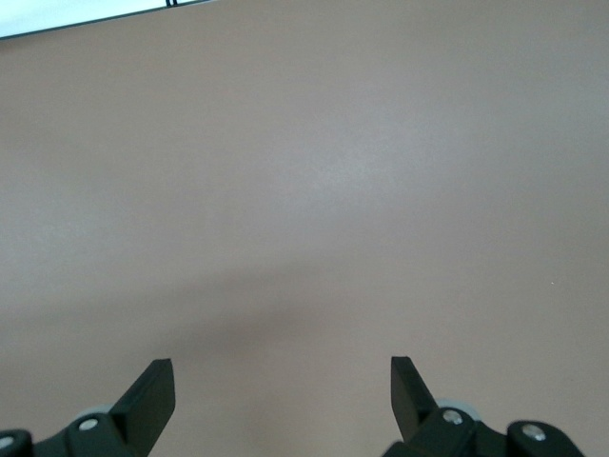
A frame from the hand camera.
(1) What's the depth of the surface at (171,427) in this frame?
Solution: Looks like 65.6 cm.
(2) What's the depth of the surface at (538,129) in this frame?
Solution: Looks like 62.3 cm.
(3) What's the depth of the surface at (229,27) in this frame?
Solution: Looks like 62.1 cm.
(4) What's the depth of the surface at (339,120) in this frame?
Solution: Looks like 62.7 cm.
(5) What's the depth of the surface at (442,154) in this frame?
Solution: Looks like 62.8 cm.
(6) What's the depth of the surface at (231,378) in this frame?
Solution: Looks like 65.1 cm.
